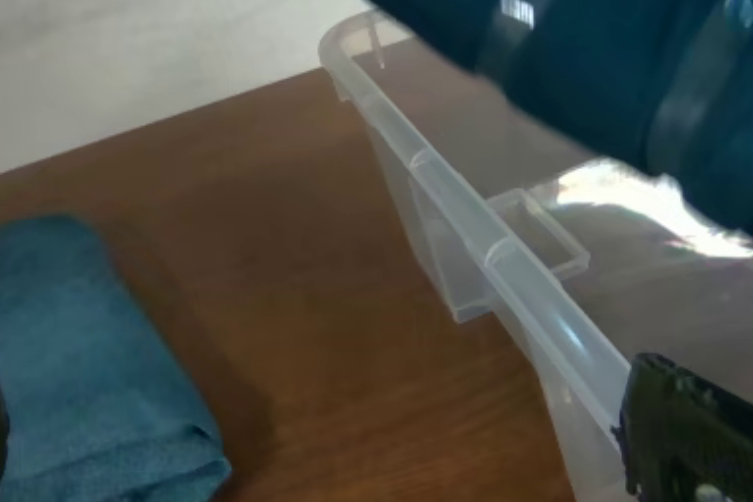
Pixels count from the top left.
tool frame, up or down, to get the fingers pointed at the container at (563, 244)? down
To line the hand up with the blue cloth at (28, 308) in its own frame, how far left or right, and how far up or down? left by 5.9 inches; down by 5.5 inches
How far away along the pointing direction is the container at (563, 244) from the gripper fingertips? ~7.9 inches
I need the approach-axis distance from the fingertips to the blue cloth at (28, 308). ~7.5 inches
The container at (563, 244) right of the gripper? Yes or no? yes
